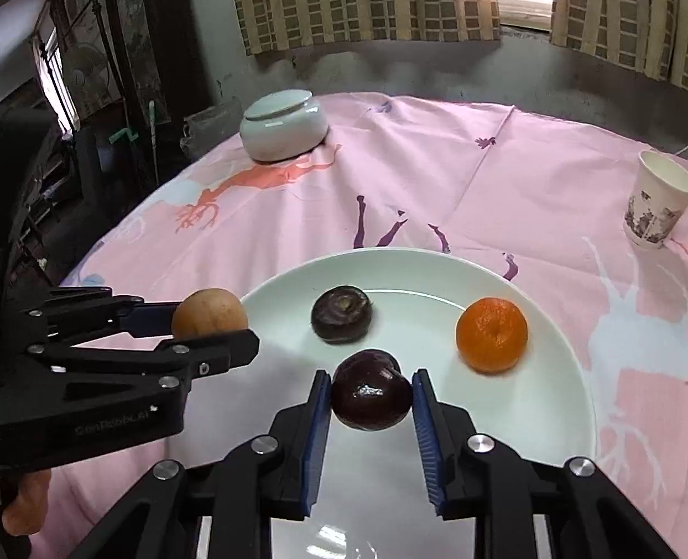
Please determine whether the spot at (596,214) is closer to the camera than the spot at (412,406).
no
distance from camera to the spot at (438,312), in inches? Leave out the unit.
9.1
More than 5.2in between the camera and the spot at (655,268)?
yes
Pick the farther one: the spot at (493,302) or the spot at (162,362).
spot at (493,302)
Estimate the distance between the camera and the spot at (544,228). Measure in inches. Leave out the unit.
11.3
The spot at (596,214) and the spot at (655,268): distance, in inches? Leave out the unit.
3.6
